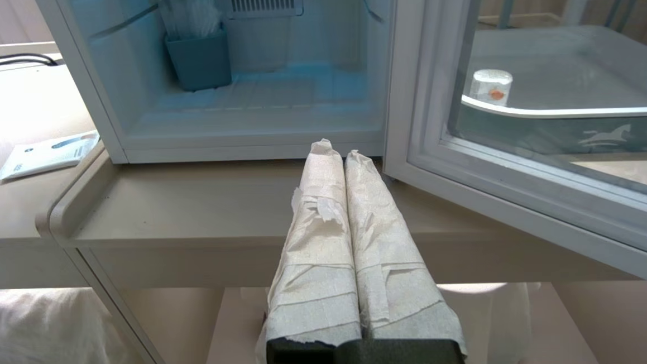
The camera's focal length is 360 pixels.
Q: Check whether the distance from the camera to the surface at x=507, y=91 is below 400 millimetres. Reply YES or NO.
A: NO
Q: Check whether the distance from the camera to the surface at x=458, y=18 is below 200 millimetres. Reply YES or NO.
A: NO
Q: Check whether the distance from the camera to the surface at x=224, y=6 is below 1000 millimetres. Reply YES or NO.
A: YES
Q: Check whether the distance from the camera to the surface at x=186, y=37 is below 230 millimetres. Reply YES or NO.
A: NO
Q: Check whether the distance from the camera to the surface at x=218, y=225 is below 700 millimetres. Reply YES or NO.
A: YES
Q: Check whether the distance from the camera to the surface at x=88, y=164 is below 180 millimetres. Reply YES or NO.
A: NO
